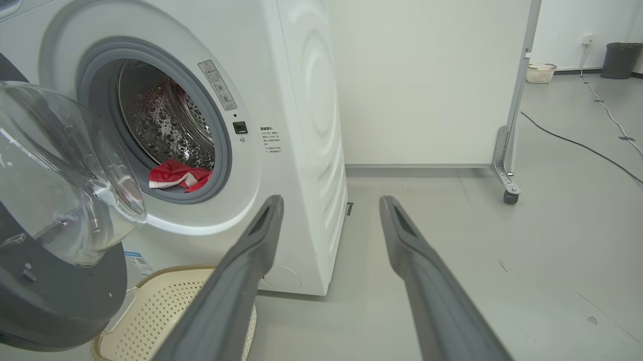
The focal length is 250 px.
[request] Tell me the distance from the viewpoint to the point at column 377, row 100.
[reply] 93.2 cm
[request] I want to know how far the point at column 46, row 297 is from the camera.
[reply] 24.1 cm
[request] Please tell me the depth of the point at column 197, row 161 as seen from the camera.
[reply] 67.2 cm
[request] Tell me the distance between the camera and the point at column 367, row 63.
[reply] 87.7 cm
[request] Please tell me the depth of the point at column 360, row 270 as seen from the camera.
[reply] 68.8 cm
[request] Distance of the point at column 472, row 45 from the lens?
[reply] 80.7 cm
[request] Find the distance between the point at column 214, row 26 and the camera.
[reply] 32.3 cm
